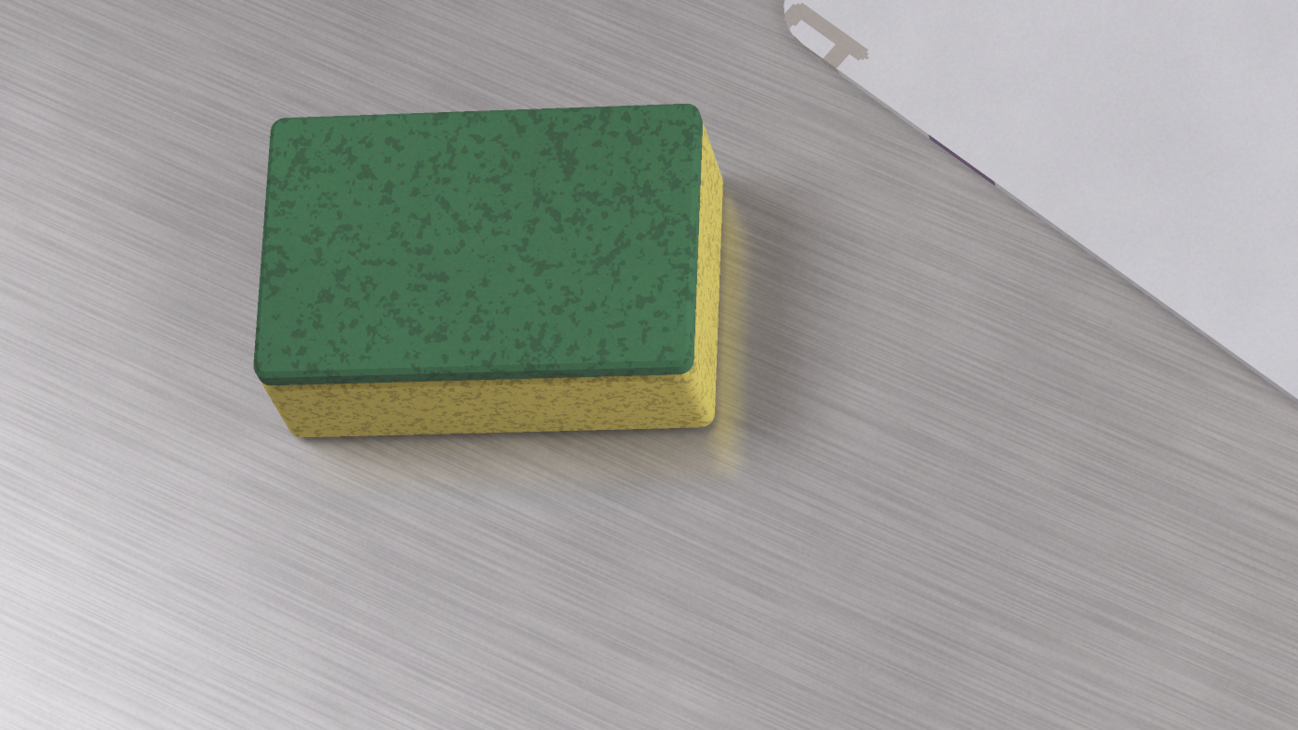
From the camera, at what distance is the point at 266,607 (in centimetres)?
107.6

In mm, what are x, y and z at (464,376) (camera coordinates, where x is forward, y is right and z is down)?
(1053, -37, 2)

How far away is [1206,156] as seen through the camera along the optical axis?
1.079 meters

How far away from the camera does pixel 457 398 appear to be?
3.492 feet

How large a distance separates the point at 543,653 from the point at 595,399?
5.3 centimetres

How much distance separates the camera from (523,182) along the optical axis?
106.5cm

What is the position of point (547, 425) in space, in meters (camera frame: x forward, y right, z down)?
(1.076, -0.021, 0.012)

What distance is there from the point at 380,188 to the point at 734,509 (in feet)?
0.320

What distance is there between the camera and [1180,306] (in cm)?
106.7

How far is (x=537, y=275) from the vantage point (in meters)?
1.056

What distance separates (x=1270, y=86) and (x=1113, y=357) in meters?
0.067

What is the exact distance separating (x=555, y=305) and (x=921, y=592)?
9.4cm

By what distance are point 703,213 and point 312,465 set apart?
0.098m

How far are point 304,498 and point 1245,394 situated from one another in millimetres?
195

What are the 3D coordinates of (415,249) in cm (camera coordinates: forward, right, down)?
(106.3, -4.7, -2.3)

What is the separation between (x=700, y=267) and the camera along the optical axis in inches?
41.75

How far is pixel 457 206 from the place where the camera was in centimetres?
106.5

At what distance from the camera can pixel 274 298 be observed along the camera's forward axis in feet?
3.489
